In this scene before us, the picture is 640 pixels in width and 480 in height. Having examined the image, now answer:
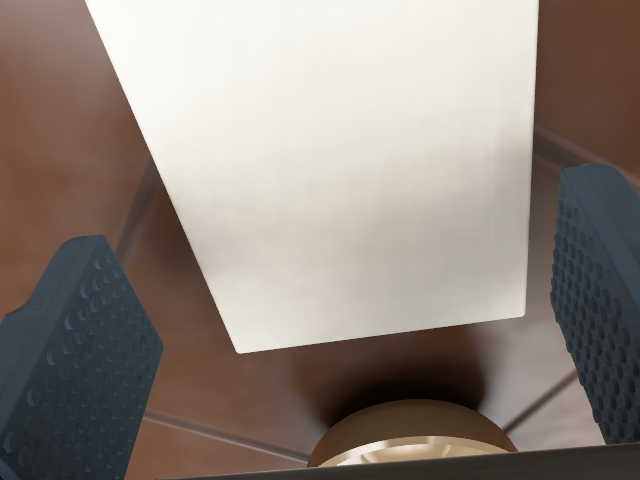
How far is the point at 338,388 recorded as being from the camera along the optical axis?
0.200m

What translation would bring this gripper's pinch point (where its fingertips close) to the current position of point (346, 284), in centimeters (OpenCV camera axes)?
(0.4, 0.6, 3.4)

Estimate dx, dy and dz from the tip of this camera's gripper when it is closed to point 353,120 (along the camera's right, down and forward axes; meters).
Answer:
(0.004, -0.034, 0.002)

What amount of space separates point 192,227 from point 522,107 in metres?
0.086

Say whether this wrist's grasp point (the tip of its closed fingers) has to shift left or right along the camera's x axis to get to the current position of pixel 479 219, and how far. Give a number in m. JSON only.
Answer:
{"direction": "right", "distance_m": 0.038}

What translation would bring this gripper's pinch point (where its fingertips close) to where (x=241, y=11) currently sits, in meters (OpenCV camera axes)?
(-0.019, -0.053, -0.014)

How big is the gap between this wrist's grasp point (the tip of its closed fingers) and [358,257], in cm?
2.9

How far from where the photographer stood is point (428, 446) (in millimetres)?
211

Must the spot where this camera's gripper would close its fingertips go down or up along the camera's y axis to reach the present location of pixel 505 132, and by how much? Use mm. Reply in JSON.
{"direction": "up", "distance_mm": 31}

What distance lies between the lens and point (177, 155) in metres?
0.139

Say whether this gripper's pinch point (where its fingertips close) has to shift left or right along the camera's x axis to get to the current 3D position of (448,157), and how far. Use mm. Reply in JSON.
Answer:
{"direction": "right", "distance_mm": 27}

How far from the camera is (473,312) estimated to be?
173mm

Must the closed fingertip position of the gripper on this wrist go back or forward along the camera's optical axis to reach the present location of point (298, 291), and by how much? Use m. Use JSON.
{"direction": "forward", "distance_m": 0.036}

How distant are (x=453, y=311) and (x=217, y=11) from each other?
10.6 centimetres

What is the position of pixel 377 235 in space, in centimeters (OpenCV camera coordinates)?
(1.5, -0.1, 15.4)

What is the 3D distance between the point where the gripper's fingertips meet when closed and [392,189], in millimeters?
28

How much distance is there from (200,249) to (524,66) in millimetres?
92

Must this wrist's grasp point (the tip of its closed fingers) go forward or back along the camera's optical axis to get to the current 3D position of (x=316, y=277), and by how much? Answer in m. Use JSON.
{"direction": "forward", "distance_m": 0.032}

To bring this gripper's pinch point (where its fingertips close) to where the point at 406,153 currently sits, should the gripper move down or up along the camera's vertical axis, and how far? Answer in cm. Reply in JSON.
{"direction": "up", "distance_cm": 2.7}

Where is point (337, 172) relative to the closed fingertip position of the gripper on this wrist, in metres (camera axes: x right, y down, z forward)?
(0.001, -0.023, 0.011)
